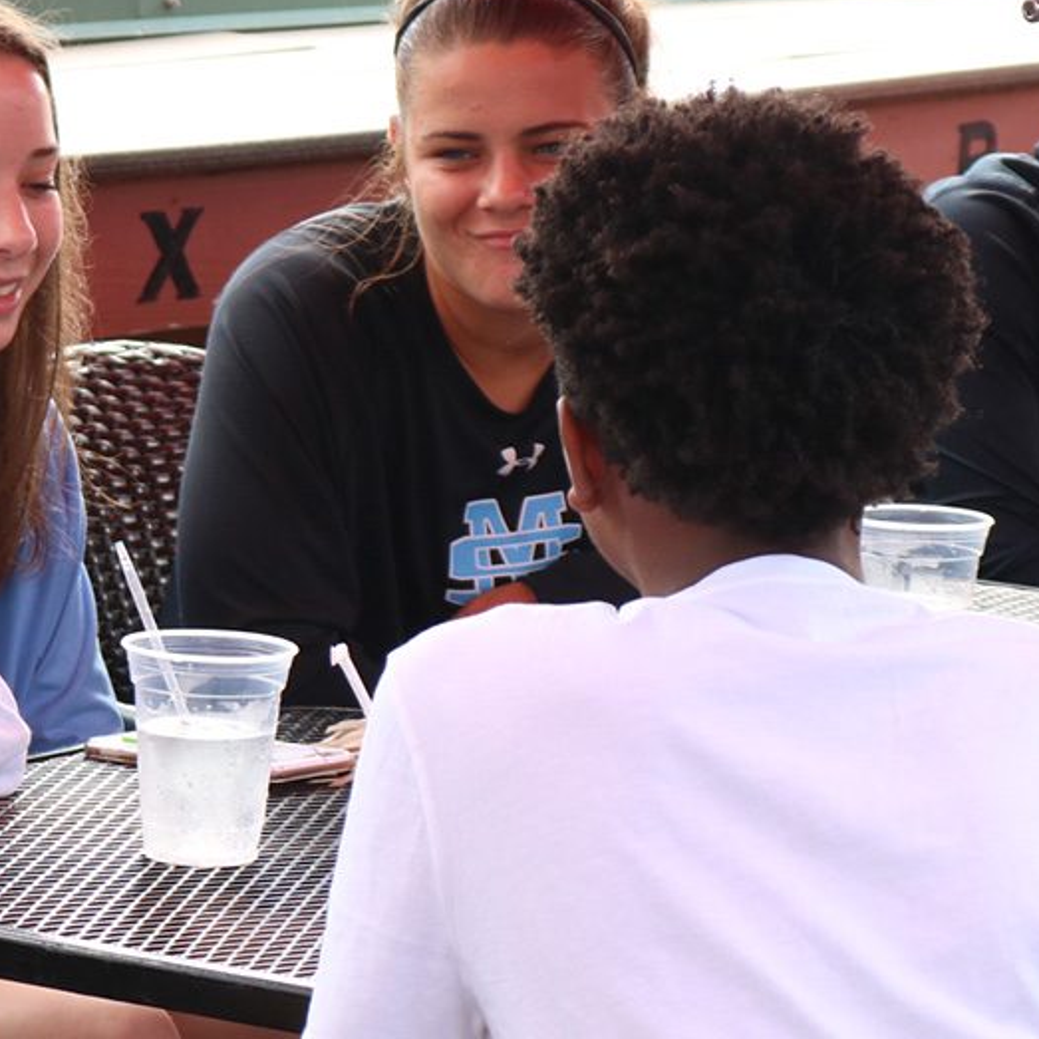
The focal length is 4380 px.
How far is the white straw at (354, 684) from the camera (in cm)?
242.2
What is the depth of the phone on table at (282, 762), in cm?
257.4
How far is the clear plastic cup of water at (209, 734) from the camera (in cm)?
238.5
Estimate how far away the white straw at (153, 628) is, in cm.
245.5
